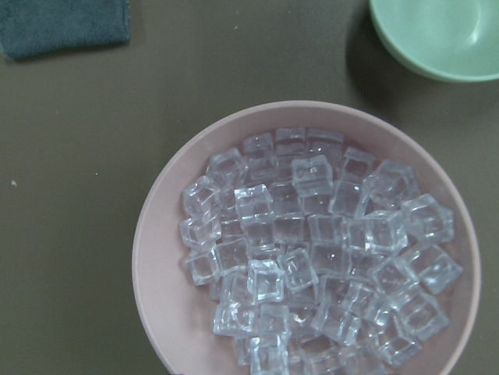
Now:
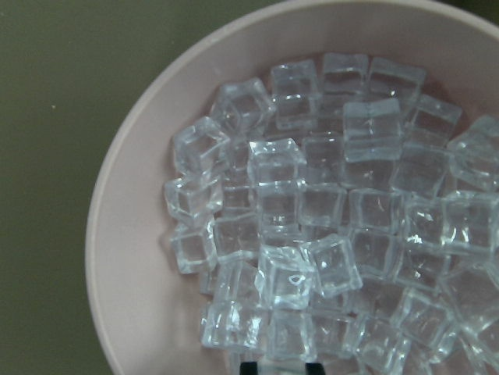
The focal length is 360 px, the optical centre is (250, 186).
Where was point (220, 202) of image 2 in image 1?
[219, 232]
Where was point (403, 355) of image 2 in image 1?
[356, 330]
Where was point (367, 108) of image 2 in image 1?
[308, 161]
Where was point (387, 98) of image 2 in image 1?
[322, 153]
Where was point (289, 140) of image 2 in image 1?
[262, 185]
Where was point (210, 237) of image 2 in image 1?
[214, 258]
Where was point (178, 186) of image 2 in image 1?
[189, 224]
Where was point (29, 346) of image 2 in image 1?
[87, 356]
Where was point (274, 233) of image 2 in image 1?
[259, 251]
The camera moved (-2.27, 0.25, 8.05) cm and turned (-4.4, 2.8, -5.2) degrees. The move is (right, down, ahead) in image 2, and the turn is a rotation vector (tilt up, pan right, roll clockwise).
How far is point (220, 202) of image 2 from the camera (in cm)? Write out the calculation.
In image 1: (219, 232)
Lens distortion: small
With the camera's turn undone = (219, 232) rotated by (4.4, -2.8, 5.2) degrees = (199, 201)
Disparity in x = 199 - 220 = -21 px
Pixels from centre = 199 - 250 = -51 px
Depth = (focal length * move right - pixels from centre * move ahead) / disparity = (360 * (-2.27) - (-51) * 8.05) / (-21) = (-817.2 - (-410.55)) / (-21) = -406.65 / (-21) = 19.4 cm
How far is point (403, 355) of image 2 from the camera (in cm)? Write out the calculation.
In image 1: (356, 330)
Lens distortion: small
With the camera's turn undone = (356, 330) rotated by (4.4, -2.8, 5.2) degrees = (323, 305)
Disparity in x = 323 - 403 = -80 px
Pixels from centre = 323 - 250 = 73 px
Depth = (focal length * move right - pixels from centre * move ahead) / disparity = (360 * (-2.27) - 73 * 8.05) / (-80) = (-817.2 - 587.65) / (-80) = -1404.85 / (-80) = 17.6 cm
